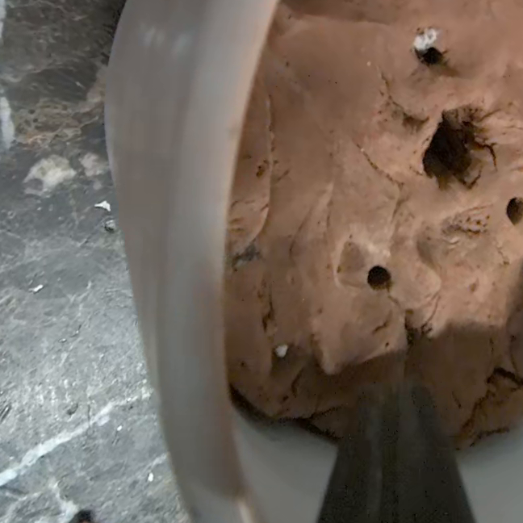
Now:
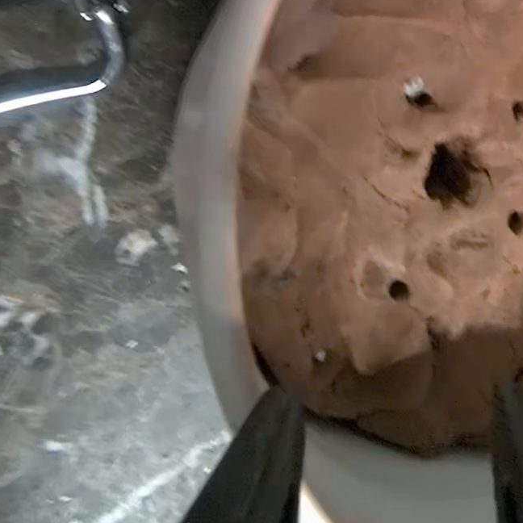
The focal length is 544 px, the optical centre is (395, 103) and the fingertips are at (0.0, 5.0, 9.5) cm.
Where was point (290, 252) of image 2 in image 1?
[258, 226]
